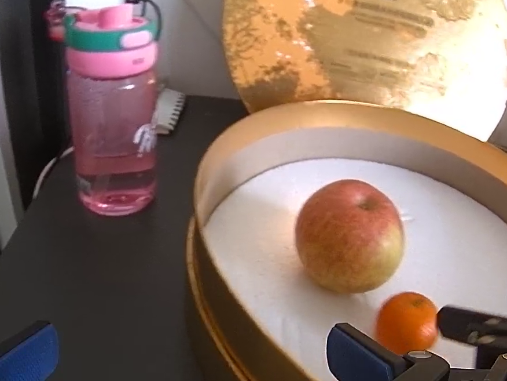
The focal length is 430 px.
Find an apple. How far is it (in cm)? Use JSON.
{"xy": [349, 227], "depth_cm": 26.3}
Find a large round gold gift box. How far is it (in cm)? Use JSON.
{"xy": [487, 225], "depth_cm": 37.3}
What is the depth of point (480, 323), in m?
0.173
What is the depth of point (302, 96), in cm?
44.7
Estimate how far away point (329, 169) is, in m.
0.426
